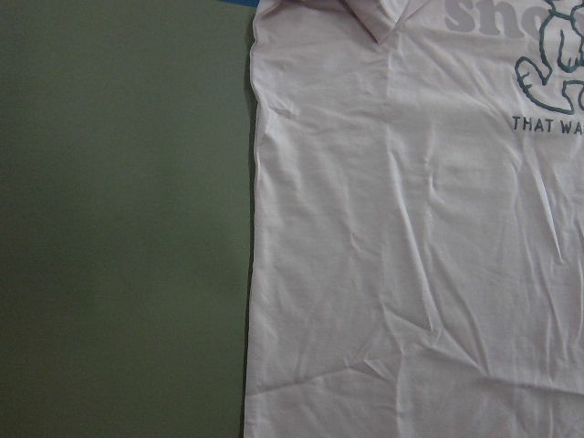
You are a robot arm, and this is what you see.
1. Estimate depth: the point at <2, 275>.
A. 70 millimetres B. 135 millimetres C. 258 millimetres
C.
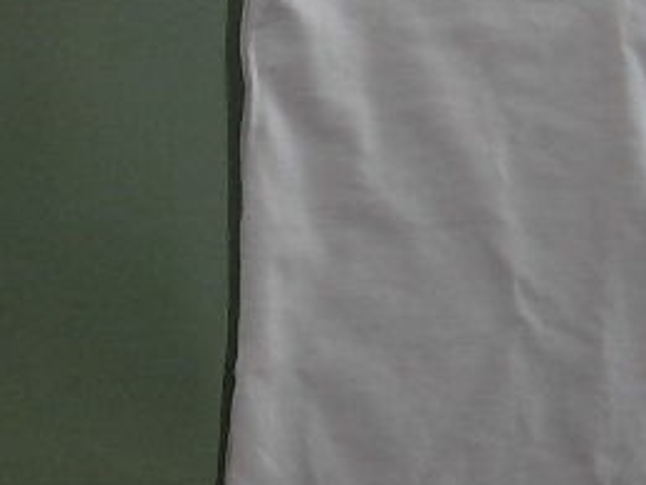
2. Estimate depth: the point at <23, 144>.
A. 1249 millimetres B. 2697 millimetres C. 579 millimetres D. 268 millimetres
D.
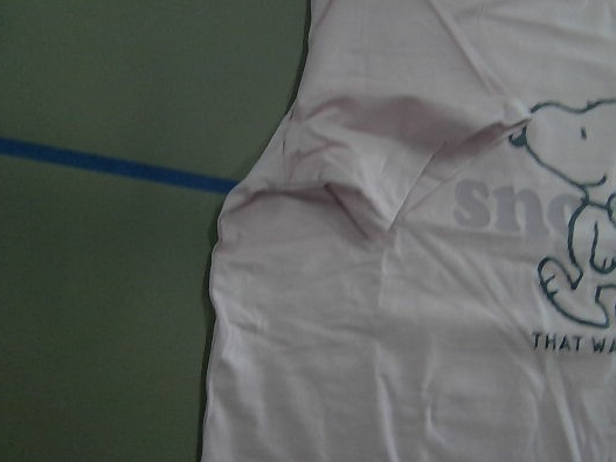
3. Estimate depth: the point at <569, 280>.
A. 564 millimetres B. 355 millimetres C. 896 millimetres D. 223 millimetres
B.
